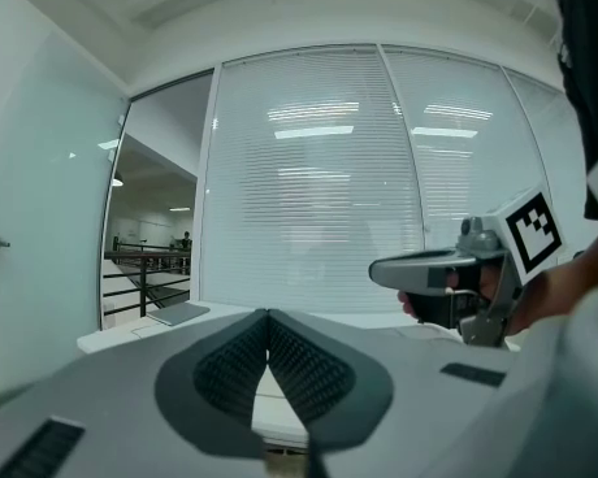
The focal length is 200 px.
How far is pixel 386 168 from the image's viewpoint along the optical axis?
862mm

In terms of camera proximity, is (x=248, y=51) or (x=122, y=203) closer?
(x=248, y=51)

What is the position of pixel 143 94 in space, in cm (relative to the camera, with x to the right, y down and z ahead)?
(-119.6, -113.9, 98.5)

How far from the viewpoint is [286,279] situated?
0.88 m

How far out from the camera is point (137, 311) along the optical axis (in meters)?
1.88

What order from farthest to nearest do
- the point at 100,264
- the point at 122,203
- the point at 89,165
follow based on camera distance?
the point at 122,203 → the point at 100,264 → the point at 89,165

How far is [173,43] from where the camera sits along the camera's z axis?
0.97m

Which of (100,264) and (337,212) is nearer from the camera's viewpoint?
(337,212)

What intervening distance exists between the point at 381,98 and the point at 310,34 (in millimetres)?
678

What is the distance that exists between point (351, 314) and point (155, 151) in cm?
233.0

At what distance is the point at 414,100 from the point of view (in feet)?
2.83

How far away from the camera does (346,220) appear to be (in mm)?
869

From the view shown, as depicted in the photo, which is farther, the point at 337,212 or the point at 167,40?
the point at 167,40

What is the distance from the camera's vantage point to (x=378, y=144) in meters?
0.87

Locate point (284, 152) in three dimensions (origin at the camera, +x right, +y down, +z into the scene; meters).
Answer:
(-0.065, -0.425, 0.903)

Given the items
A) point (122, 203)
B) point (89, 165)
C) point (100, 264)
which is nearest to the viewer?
point (89, 165)

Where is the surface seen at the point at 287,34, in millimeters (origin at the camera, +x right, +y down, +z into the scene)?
(-8, -1355, 905)

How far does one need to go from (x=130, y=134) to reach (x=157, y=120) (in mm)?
467

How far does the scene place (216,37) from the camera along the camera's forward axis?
941 millimetres

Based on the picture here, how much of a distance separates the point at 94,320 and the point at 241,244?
125.5 centimetres

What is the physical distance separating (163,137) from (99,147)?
3.552 feet

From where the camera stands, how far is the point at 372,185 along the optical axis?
0.86 metres

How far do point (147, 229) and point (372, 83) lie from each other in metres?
4.96
